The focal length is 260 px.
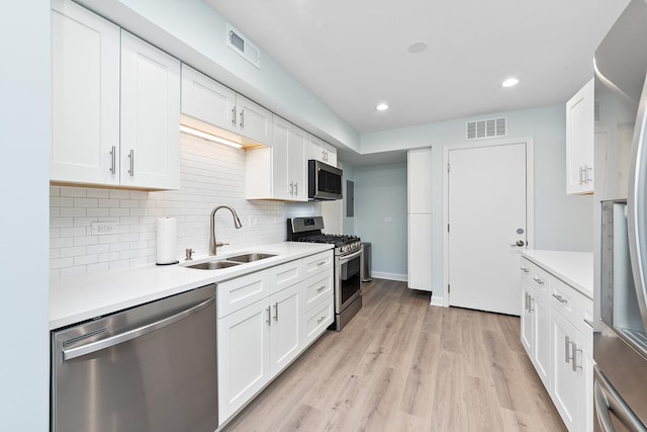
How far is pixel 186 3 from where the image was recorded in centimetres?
149

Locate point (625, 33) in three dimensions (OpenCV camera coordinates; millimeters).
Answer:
(712, -429, 622)

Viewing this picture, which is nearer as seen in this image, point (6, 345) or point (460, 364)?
point (6, 345)

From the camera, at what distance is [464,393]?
189cm

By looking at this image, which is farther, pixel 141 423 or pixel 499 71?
pixel 499 71

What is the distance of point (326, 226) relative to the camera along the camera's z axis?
4.18 metres

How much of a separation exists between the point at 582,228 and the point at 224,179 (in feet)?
13.0

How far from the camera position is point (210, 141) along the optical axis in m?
2.23

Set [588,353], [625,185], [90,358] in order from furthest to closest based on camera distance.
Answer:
[588,353] > [90,358] > [625,185]

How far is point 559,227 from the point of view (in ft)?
10.3

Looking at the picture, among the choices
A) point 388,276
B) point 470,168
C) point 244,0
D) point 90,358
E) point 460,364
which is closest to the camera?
point 90,358

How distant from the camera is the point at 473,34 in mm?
1896

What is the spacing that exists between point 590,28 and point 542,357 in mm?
2284

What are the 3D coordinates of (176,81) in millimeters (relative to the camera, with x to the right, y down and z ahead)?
(-900, -823, 1613)

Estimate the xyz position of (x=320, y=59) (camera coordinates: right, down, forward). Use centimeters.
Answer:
(-2, -131, 220)

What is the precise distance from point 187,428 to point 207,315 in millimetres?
536

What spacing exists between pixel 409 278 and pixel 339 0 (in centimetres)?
355

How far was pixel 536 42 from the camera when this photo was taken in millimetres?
1979

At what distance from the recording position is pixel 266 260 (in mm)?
1869

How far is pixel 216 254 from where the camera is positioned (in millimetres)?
2160

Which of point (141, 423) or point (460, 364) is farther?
point (460, 364)

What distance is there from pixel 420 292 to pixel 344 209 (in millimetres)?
1902

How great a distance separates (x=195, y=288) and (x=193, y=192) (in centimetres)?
99
